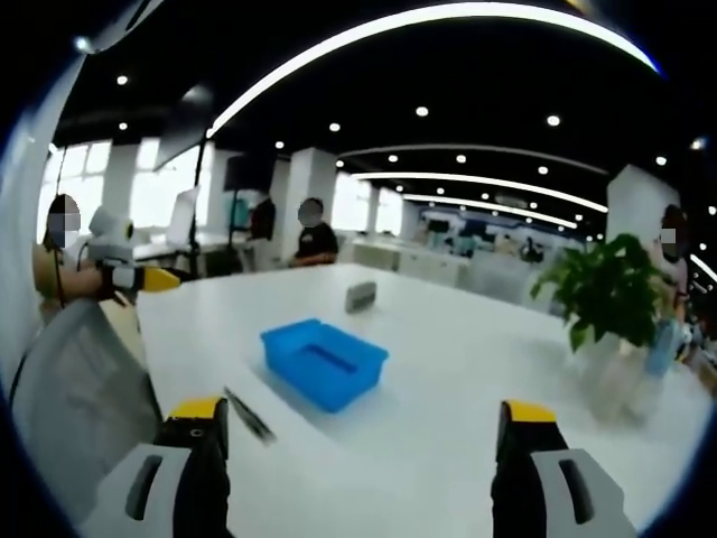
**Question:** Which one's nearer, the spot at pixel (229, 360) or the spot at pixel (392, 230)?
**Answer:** spot at pixel (229, 360)

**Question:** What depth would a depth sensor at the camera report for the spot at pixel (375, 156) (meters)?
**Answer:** 4.45

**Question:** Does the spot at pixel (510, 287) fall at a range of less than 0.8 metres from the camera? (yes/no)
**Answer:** No.

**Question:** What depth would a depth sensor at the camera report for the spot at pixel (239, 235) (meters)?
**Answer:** 2.25

